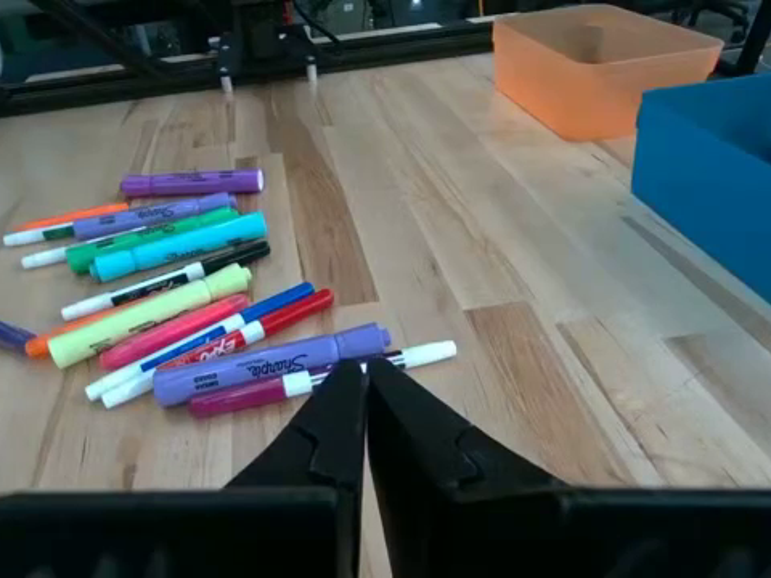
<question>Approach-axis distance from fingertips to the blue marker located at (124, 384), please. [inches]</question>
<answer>6 in</answer>
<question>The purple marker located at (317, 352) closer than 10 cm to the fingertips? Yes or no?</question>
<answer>no</answer>
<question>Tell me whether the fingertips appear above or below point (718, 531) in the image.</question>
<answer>above</answer>
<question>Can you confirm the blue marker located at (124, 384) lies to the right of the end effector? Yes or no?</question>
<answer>no</answer>
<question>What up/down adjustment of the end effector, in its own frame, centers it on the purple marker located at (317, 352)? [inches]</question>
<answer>3 in down</answer>
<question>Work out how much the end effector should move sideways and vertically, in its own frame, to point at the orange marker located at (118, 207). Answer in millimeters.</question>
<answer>170 mm left, then 30 mm down</answer>
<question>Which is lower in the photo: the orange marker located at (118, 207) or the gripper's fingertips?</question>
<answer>the gripper's fingertips</answer>
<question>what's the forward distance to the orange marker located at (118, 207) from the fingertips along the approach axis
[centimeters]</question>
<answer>32 cm</answer>
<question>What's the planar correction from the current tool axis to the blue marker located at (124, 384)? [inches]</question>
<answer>4 in left, then 3 in down</answer>
